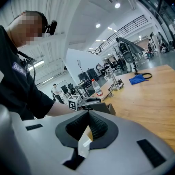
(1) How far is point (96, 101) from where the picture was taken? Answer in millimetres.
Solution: About 264mm.
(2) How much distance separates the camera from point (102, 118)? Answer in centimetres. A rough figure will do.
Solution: About 7cm.
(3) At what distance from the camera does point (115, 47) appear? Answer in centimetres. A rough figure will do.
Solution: About 245cm.
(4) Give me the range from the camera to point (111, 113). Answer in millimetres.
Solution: About 239mm.
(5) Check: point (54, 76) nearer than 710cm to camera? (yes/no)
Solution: Yes.
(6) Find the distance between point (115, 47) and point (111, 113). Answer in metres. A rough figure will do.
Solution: About 3.77m.
